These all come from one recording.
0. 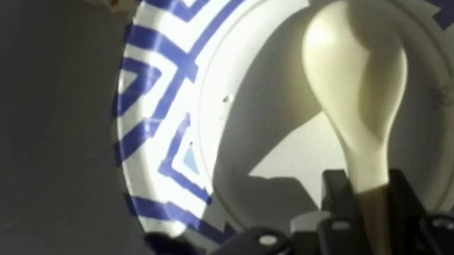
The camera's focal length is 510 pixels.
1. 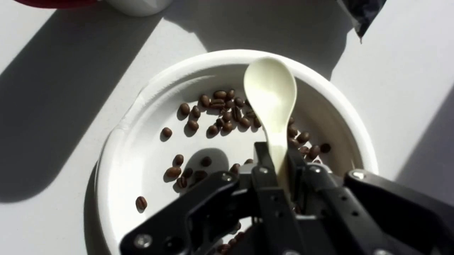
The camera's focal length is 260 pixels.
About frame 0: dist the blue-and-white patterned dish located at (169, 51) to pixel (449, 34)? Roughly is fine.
around 99 mm
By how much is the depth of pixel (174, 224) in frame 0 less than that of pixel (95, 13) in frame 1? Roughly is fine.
73 mm
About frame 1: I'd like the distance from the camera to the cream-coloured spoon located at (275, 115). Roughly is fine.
around 166 mm
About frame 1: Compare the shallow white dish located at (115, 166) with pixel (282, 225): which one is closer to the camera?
pixel (282, 225)
